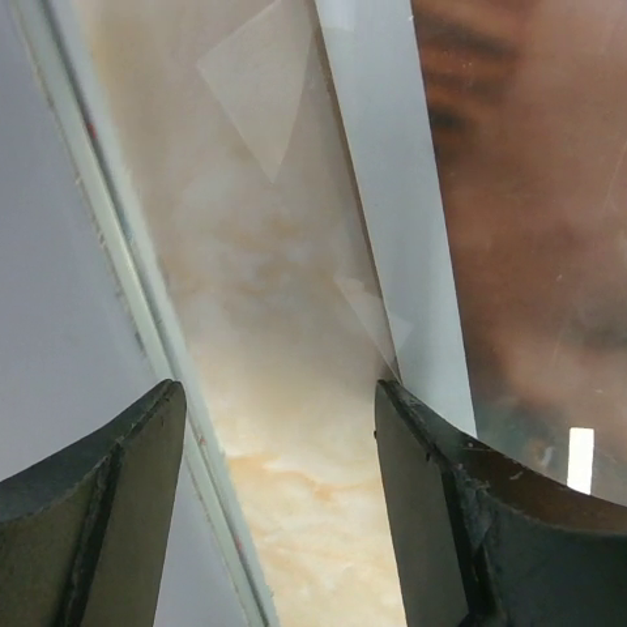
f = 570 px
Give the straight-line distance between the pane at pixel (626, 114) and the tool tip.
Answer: Something like 3.8 in.
